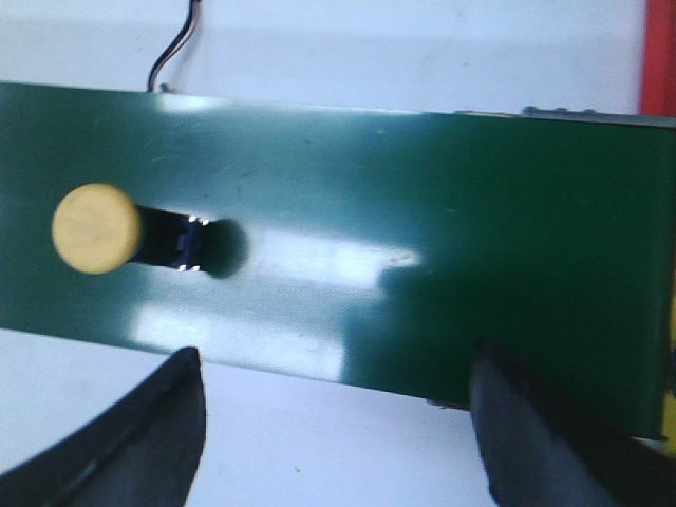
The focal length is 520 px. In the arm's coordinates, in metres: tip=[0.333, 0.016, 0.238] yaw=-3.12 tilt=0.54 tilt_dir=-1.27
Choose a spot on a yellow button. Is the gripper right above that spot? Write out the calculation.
Yellow button: at (97, 227)
Going straight down, the gripper lands at: (391, 348)
Gap right in the picture ≈ -0.083 m
Gap up in the picture ≈ 0.046 m
Picture right, in the arm's axes = (cos(yaw), sin(yaw)) = (cos(-3.12), sin(-3.12)) = (-1.000, -0.022)
Picture up, in the arm's axes = (-sin(yaw), cos(yaw)) = (0.022, -1.000)
Move = gap right * picture right + gap up * picture up = -0.083 * (-1.000, -0.022) + 0.046 * (0.022, -1.000) = (0.084, -0.044) m
Target = tip + move = (0.333, 0.016) + (0.084, -0.044) = (0.417, -0.028) m
Length of the move = sqrt(0.084^2 + (-0.044)^2) = 0.095 m
Lined up (within 0.02 m)? 0.095 >= 0.02, so no
